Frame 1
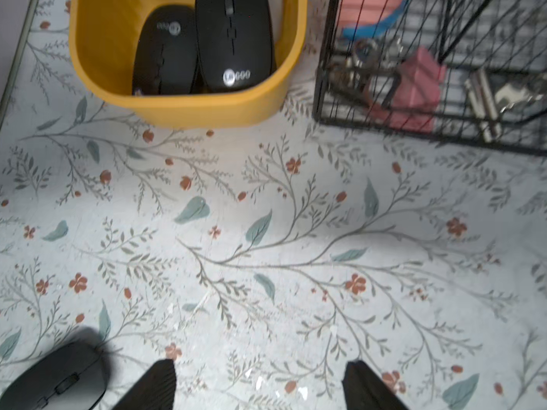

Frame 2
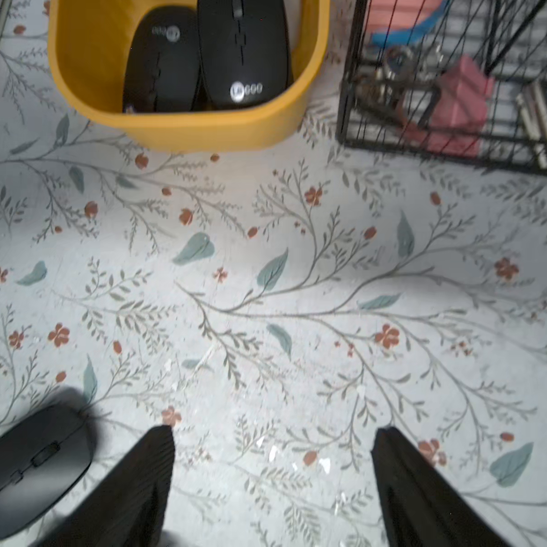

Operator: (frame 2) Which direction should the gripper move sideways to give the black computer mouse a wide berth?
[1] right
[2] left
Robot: [1] right
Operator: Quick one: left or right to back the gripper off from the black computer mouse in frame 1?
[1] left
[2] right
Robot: [2] right
